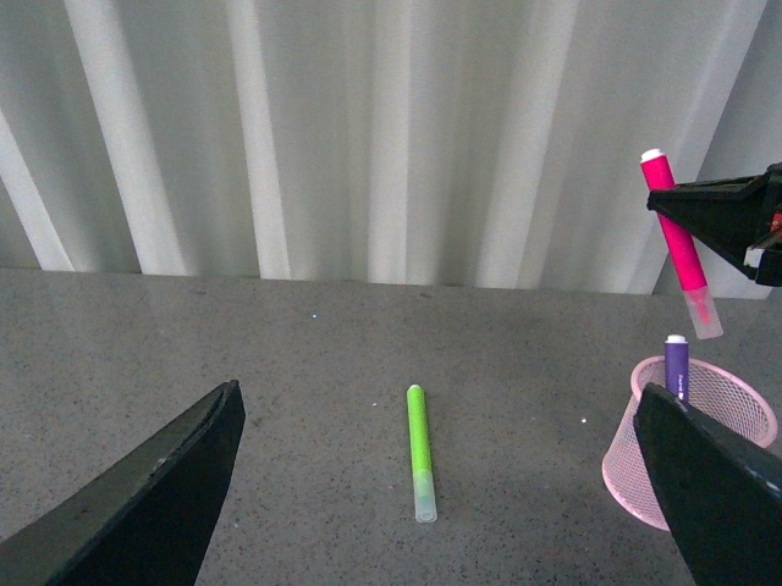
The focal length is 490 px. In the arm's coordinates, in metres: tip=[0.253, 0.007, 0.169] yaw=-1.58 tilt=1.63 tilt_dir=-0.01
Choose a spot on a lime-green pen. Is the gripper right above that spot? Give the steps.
Lime-green pen: pixel (417, 405)
Going straight down, the gripper lands: below the picture
Gap right in the picture ≈ 0.022 m
Gap up in the picture ≈ 0.275 m
Picture right, in the arm's axes = (cos(yaw), sin(yaw)) = (cos(-1.58), sin(-1.58)) = (-0.009, -1.000)
Picture up, in the arm's axes = (-sin(yaw), cos(yaw)) = (1.000, -0.009)
Move = gap right × picture right + gap up × picture up = 0.022 × (-0.009, -1.000) + 0.275 × (1.000, -0.009) = (0.275, -0.024) m
New position = tip + move = (0.253, 0.007) + (0.275, -0.024) = (0.528, -0.017) m
Distance to move = √(0.275² + (-0.024)²) = 0.276 m
Lined up (within 0.02 m)? 0.276 ≥ 0.02, so no
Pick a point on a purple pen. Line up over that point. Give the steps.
Purple pen: pixel (677, 350)
Going straight down, the gripper lands: below the picture
Gap right in the picture ≈ 0.205 m
Gap up in the picture ≈ 0.218 m
Picture right, in the arm's axes = (cos(yaw), sin(yaw)) = (cos(-1.58), sin(-1.58)) = (-0.009, -1.000)
Picture up, in the arm's axes = (-sin(yaw), cos(yaw)) = (1.000, -0.009)
Move = gap right × picture right + gap up × picture up = 0.205 × (-0.009, -1.000) + 0.218 × (1.000, -0.009) = (0.216, -0.207) m
New position = tip + move = (0.253, 0.007) + (0.216, -0.207) = (0.469, -0.200) m
Distance to move = √(0.216² + (-0.207)²) = 0.299 m
Lined up already (within 0.02 m)? 0.299 ≥ 0.02, so no
